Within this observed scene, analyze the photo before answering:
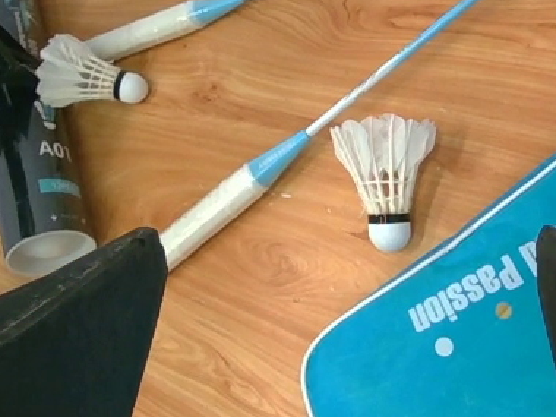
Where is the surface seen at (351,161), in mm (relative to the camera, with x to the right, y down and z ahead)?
(47, -29, 387)

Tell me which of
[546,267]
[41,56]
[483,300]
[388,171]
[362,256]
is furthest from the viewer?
[41,56]

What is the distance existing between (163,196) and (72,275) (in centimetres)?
41.4

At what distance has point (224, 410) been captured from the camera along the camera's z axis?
44.6cm

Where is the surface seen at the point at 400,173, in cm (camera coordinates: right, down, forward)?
(7.5, -2.2, 37.7)

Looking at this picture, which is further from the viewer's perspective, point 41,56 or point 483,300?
point 41,56

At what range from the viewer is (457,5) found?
0.397 m

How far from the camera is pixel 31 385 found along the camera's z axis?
9.6cm

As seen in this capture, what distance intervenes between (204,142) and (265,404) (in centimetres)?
20.9

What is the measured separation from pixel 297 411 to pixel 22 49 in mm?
389

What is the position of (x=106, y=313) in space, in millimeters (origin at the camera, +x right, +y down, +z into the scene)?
(-31, 19, 122)

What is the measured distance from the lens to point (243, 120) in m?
0.498

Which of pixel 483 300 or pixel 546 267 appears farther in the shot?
pixel 483 300

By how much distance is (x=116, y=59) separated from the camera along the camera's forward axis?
58.5 cm

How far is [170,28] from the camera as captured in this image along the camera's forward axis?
1.780 feet

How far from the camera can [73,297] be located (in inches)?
4.24

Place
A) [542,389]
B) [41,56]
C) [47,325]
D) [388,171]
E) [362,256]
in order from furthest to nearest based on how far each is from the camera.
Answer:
[41,56]
[362,256]
[388,171]
[542,389]
[47,325]

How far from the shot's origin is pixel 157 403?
1.569 feet

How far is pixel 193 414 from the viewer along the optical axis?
45.8cm

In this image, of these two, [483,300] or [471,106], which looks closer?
[483,300]

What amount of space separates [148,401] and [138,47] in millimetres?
298

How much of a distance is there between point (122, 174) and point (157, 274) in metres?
0.420

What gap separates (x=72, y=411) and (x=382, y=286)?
29.3cm
